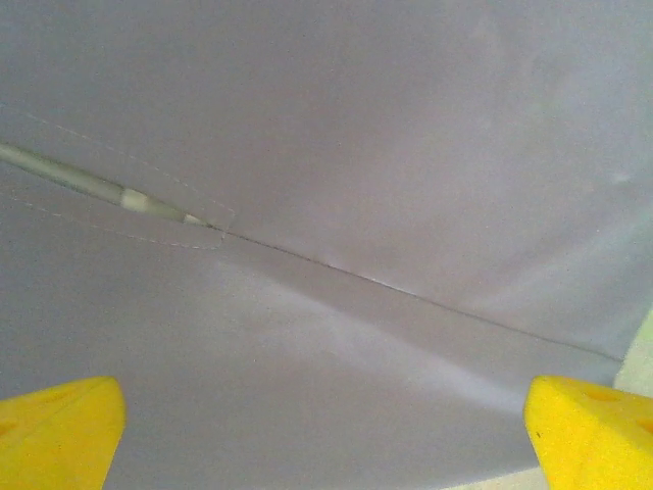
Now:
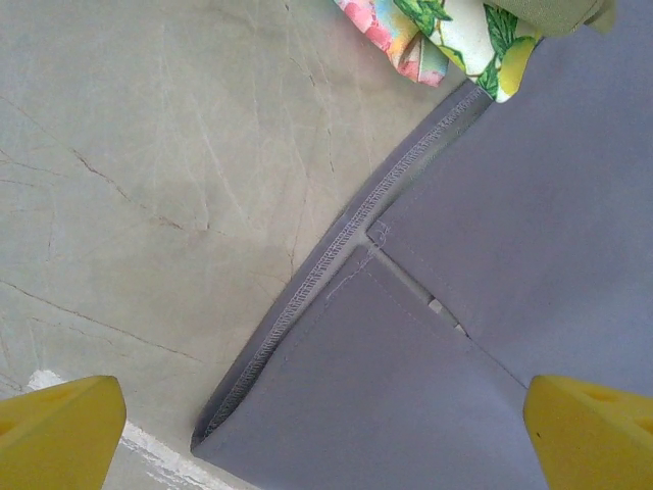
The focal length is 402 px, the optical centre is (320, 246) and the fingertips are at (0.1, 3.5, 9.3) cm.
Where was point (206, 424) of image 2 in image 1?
out of view
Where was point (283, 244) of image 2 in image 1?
out of view
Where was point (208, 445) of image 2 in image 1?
out of view
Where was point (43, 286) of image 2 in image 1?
out of view
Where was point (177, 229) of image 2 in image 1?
out of view
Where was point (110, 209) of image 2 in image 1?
out of view
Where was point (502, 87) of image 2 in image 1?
out of view
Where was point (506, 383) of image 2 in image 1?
[299, 270]
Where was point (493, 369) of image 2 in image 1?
[271, 258]
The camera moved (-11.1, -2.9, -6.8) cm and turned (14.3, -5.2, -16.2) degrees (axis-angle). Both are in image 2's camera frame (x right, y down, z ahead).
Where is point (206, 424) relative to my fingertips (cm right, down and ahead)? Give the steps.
In image 1: out of view, so can't triangulate
Depth by eye ≈ 17.7 cm
Right of the camera = (x - centre x) * depth / focal length = (206 - 320) * 17.7 / 402 = -5.0 cm
Down from the camera = (y - centre y) * depth / focal length = (424 - 246) * 17.7 / 402 = 7.8 cm
From the fingertips = (right, down, depth) - fingertips = (-5.0, 7.8, 17.7) - (0.1, 3.5, 9.3) = (-5.1, 4.3, 8.4) cm
Between the fingers? no
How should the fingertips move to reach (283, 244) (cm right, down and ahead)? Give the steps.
In image 1: out of view, so can't triangulate
Depth by eye ≈ 18.2 cm
Right of the camera = (x - centre x) * depth / focal length = (283 - 320) * 18.2 / 402 = -1.7 cm
Down from the camera = (y - centre y) * depth / focal length = (244 - 246) * 18.2 / 402 = -0.1 cm
From the fingertips = (right, down, depth) - fingertips = (-1.7, -0.1, 18.2) - (0.1, 3.5, 9.3) = (-1.8, -3.6, 8.9) cm
Between the fingers? no
